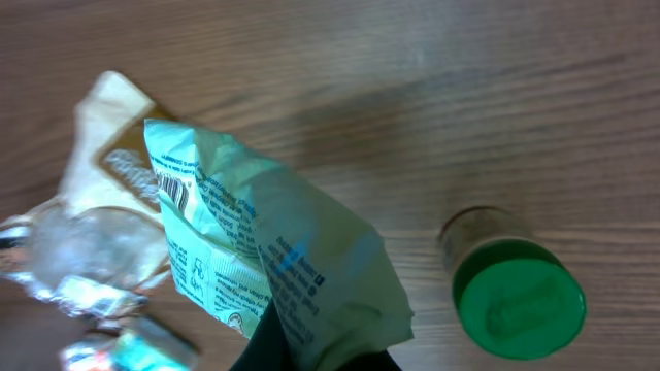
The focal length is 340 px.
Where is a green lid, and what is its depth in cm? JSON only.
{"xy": [519, 297], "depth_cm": 18.1}
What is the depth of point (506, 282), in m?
0.181
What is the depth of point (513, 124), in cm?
23.7
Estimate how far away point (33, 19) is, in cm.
28.1
